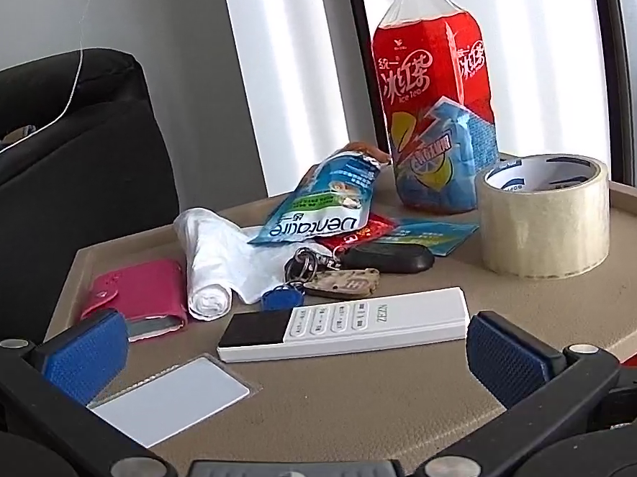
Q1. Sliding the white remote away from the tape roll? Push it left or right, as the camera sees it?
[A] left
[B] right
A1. A

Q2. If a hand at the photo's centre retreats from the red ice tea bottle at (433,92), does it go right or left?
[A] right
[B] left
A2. B

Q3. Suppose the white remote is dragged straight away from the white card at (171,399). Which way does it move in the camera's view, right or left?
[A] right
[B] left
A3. A

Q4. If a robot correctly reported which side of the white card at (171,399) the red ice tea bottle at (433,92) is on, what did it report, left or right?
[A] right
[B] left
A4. A

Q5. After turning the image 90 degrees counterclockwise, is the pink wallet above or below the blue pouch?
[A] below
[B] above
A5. A

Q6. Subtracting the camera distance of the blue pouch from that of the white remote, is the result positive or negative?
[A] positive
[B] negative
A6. B

